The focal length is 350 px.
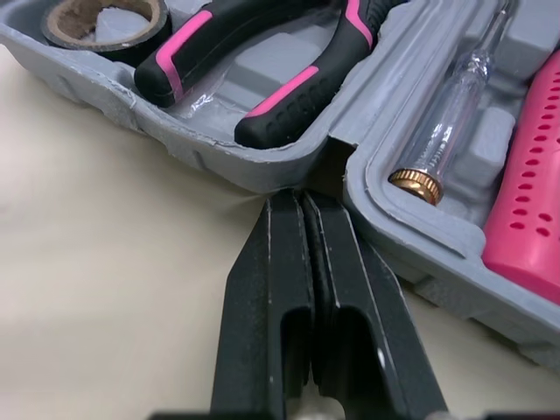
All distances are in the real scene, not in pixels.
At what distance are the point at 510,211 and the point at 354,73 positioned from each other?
0.182 ft

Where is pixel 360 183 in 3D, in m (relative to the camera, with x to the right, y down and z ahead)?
(0.018, -0.006, 0.077)

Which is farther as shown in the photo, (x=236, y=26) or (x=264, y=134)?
(x=236, y=26)

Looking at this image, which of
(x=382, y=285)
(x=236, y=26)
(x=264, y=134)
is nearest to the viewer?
(x=382, y=285)

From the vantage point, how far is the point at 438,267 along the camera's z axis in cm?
6.8

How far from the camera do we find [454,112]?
10.3 cm

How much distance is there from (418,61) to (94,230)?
0.11 m

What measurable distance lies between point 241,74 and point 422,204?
7.4 cm

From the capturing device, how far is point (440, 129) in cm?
9.8

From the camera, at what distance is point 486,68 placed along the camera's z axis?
11.3cm

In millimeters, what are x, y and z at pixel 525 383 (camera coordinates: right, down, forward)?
(58, 41, 80)

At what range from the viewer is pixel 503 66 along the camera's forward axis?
11.8 cm

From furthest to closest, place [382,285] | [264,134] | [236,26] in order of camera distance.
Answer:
[236,26] → [264,134] → [382,285]

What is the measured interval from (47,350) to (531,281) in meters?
0.10

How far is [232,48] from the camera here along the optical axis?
0.387ft

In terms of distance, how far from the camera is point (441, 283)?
0.07 m

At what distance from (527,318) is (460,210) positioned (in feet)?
0.13

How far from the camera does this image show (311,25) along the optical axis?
0.427ft

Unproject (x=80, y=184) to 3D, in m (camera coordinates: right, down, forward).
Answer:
(-0.059, -0.008, 0.100)

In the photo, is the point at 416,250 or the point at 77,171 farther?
the point at 77,171

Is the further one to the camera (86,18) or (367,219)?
(86,18)

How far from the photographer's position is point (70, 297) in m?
0.08

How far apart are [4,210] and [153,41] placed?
0.07 m
